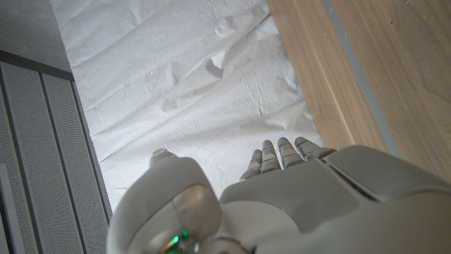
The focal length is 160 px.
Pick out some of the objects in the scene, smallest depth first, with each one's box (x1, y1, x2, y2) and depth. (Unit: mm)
- white crumpled sheet: [51, 0, 321, 210]; 579 mm
- gray perforated metal panel: [42, 75, 108, 253]; 1196 mm
- gray perforated metal panel: [71, 83, 113, 224]; 1325 mm

